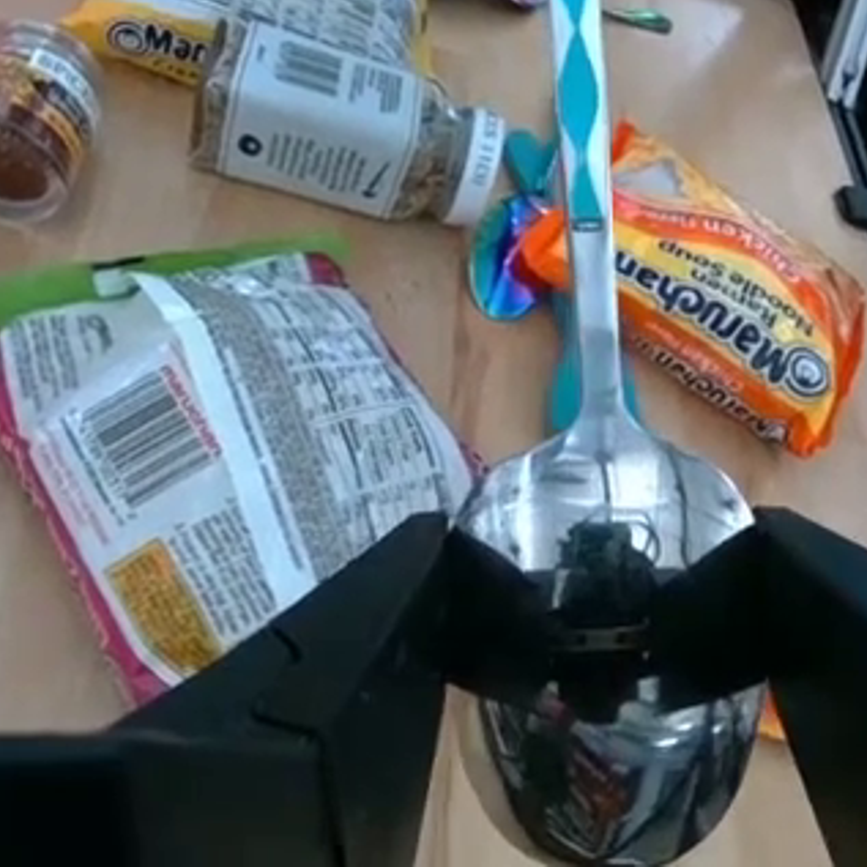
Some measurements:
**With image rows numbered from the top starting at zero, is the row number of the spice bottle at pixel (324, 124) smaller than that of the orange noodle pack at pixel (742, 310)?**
yes

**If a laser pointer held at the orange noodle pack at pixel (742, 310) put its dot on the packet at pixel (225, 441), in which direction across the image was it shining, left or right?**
left

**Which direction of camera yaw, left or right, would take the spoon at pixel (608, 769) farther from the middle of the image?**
left

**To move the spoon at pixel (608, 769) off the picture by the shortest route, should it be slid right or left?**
right

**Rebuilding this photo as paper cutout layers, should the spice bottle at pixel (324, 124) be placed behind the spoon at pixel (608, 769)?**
yes

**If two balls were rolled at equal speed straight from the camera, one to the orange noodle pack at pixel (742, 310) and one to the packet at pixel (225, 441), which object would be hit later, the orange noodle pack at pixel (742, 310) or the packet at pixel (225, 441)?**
the orange noodle pack

